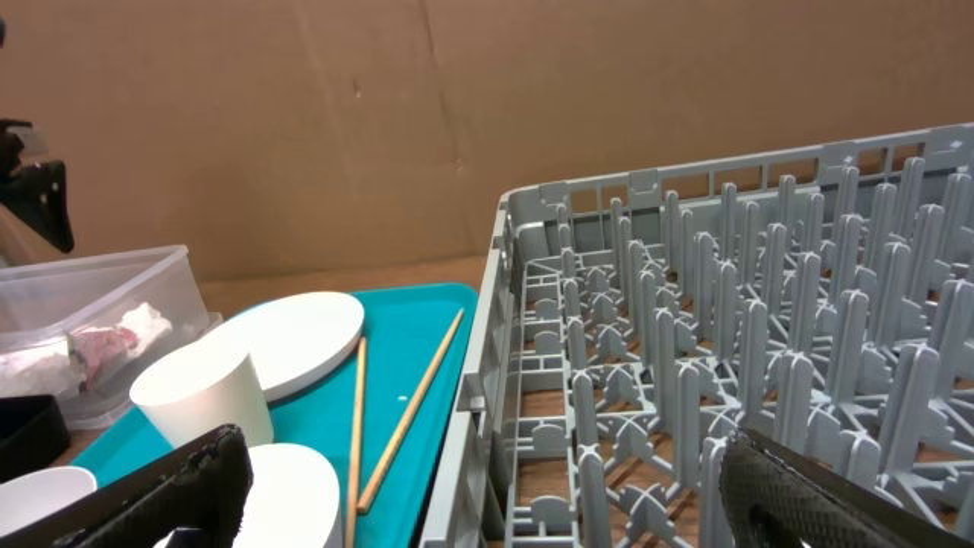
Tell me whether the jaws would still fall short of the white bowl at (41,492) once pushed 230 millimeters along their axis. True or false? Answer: False
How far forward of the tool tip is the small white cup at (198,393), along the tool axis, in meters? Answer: The small white cup at (198,393) is 0.179 meters ahead.
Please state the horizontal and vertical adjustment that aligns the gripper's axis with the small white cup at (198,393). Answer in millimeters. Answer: The in-plane displacement from the gripper axis to the small white cup at (198,393) amounts to 182 millimeters left and 129 millimeters down.
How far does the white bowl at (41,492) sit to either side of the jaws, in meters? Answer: 0.297 meters left, approximately.
